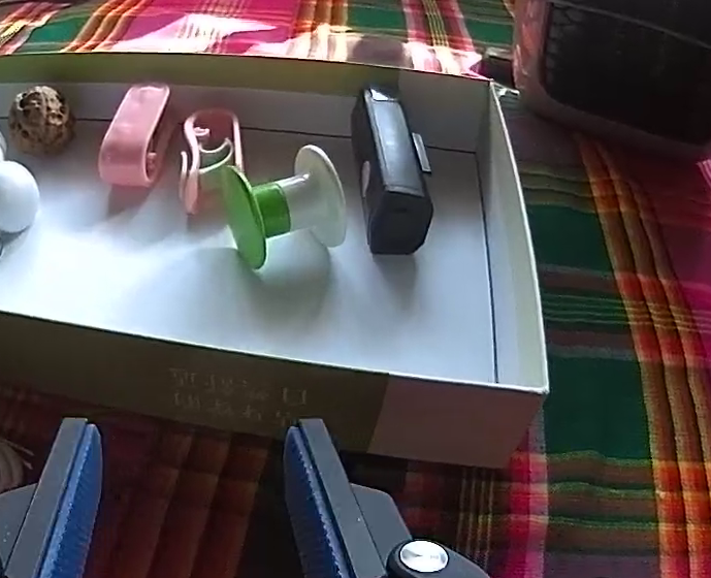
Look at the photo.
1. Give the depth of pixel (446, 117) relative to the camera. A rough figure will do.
25 cm.
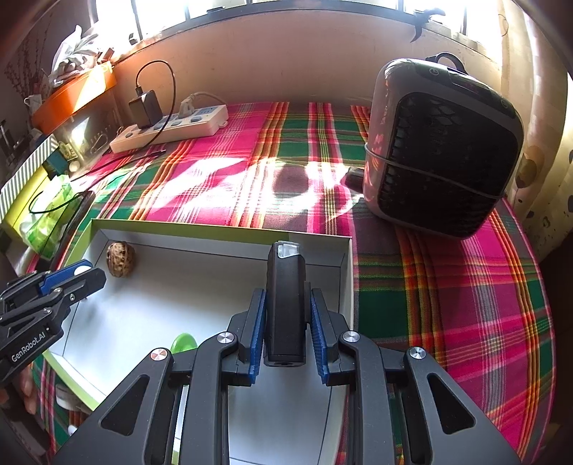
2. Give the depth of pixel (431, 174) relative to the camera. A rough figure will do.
11 cm.
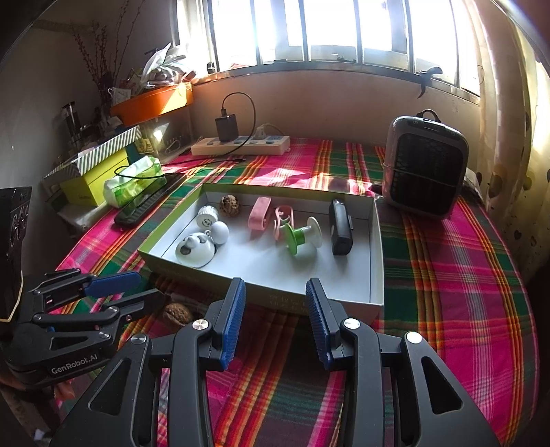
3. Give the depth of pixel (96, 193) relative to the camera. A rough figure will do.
37 cm.
